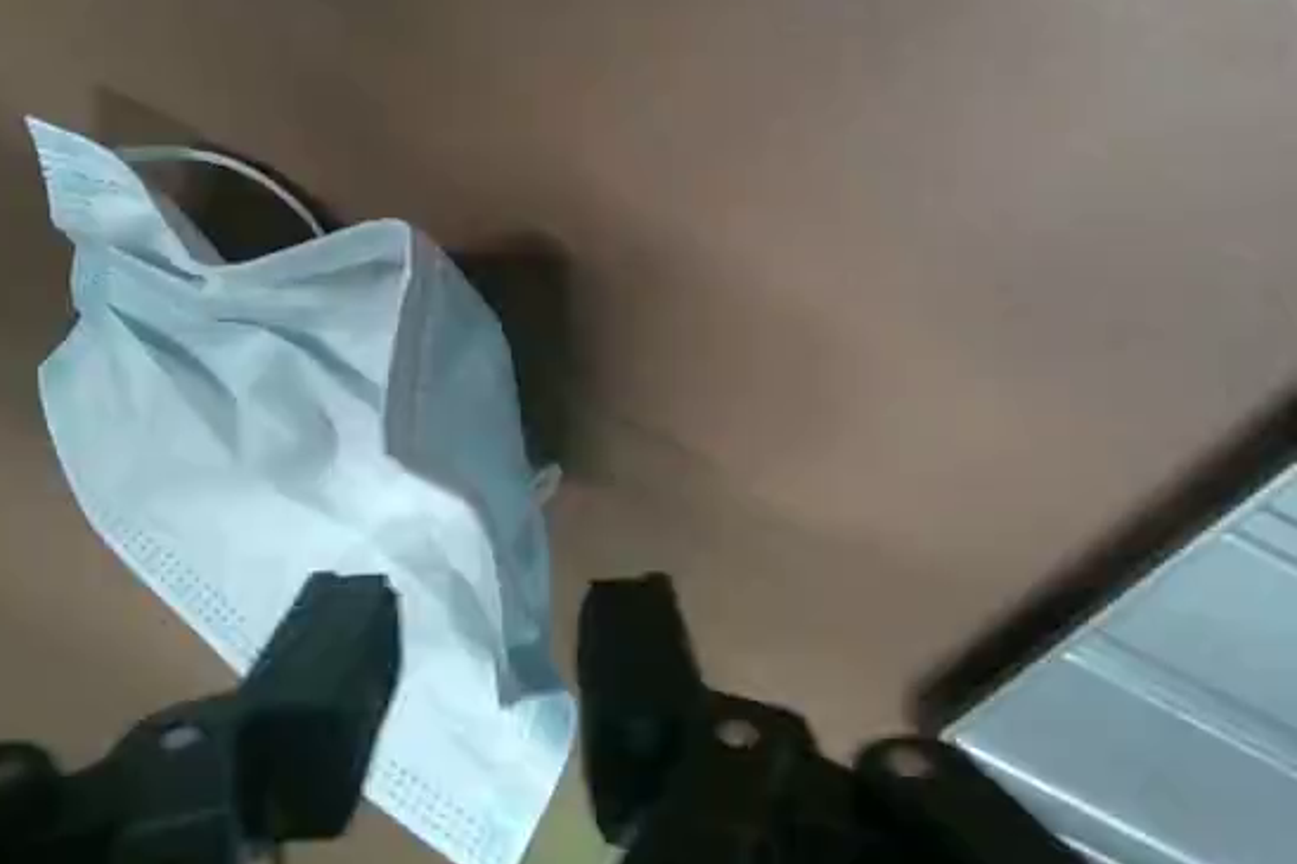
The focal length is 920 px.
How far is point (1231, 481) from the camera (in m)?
0.18
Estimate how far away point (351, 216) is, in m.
0.19
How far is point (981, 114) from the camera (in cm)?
15.5
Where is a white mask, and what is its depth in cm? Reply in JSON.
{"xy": [289, 415], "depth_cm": 20.8}
